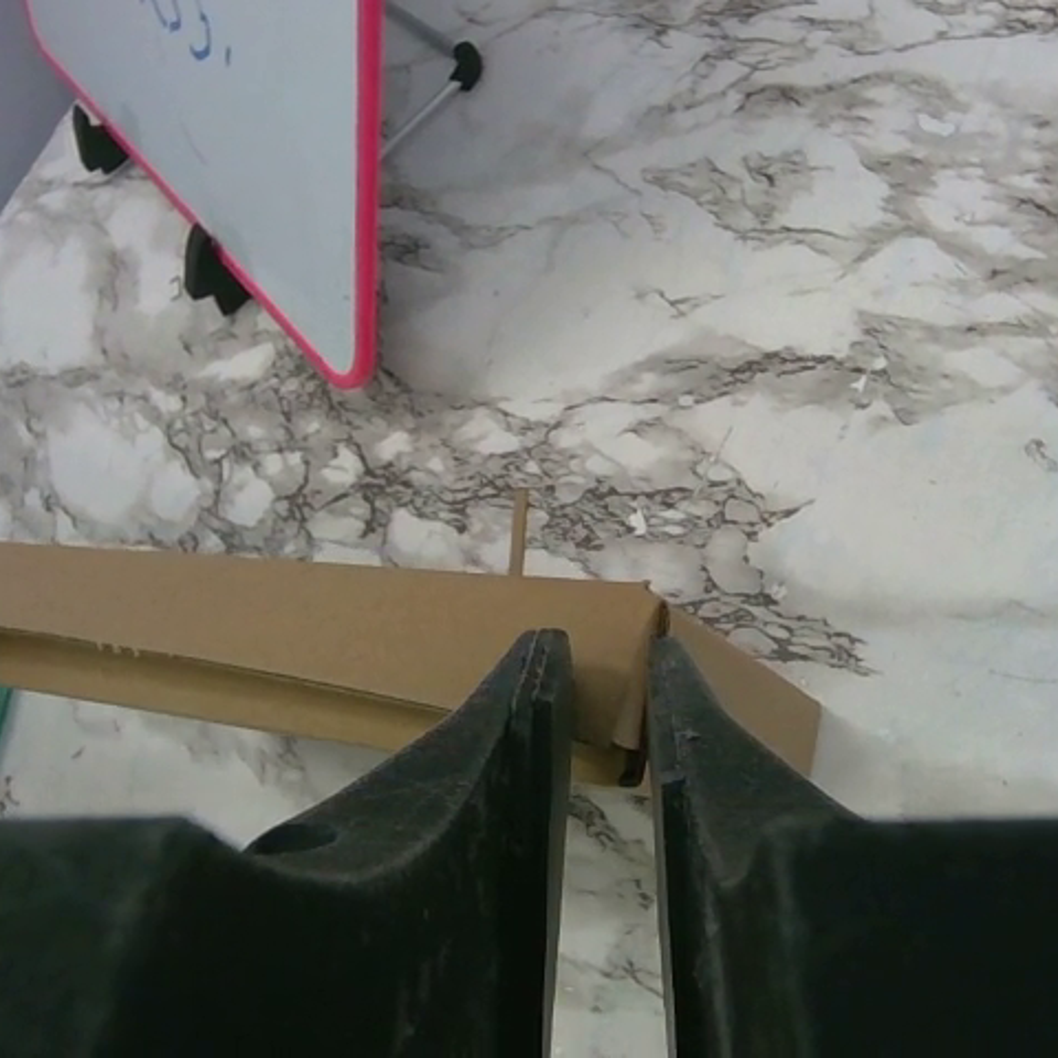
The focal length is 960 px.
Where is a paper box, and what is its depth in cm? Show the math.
Position in the image: (296, 649)
Endpoints: (313, 737), (325, 563)
Apparent size = sqrt((325 - 313)^2 + (737 - 563)^2) = 174 px
True size ≈ 3.4 cm
Distance from the camera = focal length * true size / apparent size = 960 * 3.4 / 174 = 18.8 cm
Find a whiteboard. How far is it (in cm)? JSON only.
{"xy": [230, 87], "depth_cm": 35.2}
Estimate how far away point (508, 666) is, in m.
0.13
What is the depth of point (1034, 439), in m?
0.29
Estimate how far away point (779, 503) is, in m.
0.31
